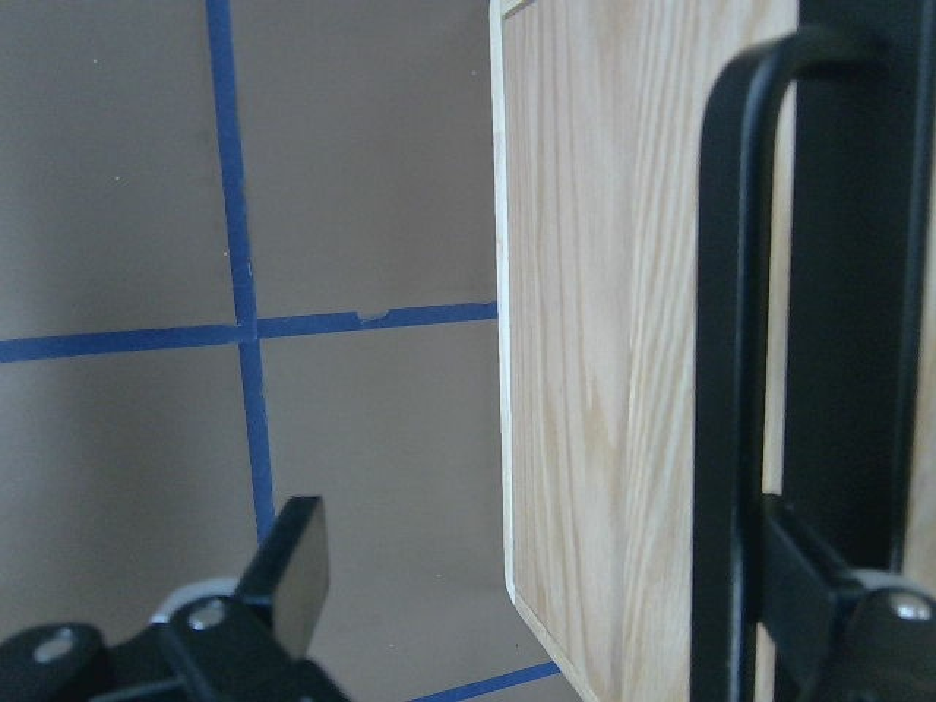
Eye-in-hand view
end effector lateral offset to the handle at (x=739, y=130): 36 mm to the right
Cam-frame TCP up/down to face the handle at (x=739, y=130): up
